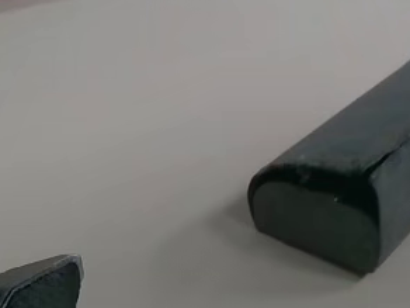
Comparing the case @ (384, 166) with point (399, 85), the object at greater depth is point (399, 85).
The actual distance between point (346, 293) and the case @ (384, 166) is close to 47 millimetres.
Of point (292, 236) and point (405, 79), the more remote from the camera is point (405, 79).
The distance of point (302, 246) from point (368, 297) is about 34 millimetres.
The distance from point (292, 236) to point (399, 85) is 106 millimetres.
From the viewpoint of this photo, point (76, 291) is 98 millimetres away.
